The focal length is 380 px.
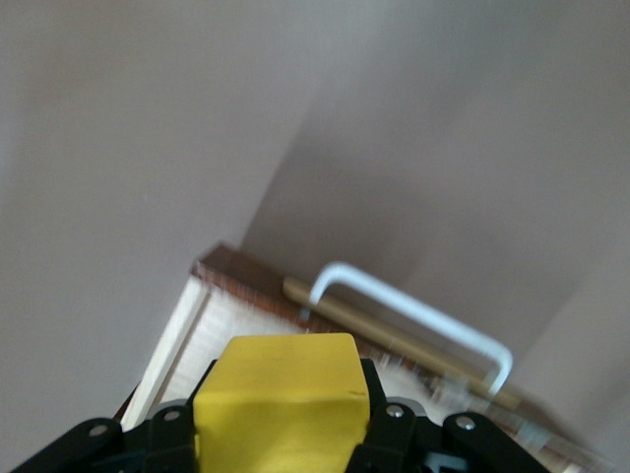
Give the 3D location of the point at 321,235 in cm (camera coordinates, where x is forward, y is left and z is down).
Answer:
(41.1, -0.4, -0.3)

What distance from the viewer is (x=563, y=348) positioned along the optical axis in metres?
0.441

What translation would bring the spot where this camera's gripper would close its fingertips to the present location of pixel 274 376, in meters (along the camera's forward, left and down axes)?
(-0.049, 0.002, -0.018)

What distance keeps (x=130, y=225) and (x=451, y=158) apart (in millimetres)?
346

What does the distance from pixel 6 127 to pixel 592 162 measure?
1.954 ft

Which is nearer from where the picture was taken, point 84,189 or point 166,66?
point 166,66

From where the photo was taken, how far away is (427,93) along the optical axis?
14.58 inches

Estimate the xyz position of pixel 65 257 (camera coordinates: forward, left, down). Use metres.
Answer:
(0.422, 0.282, 0.022)

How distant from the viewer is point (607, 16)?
0.349 meters

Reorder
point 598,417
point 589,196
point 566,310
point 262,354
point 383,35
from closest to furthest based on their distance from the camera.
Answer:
point 262,354, point 383,35, point 589,196, point 566,310, point 598,417

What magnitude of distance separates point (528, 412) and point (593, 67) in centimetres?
32.2

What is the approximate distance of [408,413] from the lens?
0.114 meters

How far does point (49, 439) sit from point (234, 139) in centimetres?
45.7

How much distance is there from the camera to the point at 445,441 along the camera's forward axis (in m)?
0.106

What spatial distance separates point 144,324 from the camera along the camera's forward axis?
0.444 metres

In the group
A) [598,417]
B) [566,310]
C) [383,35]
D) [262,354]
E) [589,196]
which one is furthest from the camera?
[598,417]

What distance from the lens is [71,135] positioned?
1.265ft

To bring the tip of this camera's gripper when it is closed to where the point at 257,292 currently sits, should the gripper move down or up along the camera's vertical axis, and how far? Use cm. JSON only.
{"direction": "up", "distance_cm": 2.5}

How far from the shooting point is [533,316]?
43.1cm

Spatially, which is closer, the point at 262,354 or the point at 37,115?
the point at 262,354

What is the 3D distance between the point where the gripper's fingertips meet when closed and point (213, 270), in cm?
10.2

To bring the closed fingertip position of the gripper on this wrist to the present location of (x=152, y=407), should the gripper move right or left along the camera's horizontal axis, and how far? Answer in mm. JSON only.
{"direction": "left", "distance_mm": 130}

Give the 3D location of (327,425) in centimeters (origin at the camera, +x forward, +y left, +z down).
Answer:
(10.6, -0.3, 5.2)

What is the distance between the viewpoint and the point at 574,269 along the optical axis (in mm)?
415

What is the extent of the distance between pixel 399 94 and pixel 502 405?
11.22 inches

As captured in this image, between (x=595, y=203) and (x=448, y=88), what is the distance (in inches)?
7.82
